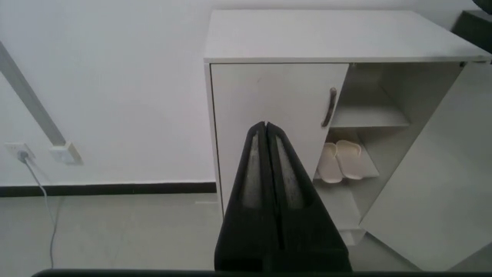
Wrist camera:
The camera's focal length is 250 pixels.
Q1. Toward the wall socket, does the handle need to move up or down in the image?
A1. down

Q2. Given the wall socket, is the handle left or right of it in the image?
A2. right

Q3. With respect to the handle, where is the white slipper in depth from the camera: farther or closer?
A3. farther

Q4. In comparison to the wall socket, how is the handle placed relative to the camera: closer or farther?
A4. closer

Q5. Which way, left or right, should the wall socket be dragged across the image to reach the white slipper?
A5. right

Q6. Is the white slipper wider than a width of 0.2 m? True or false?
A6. False

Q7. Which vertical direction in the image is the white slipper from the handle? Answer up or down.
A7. down

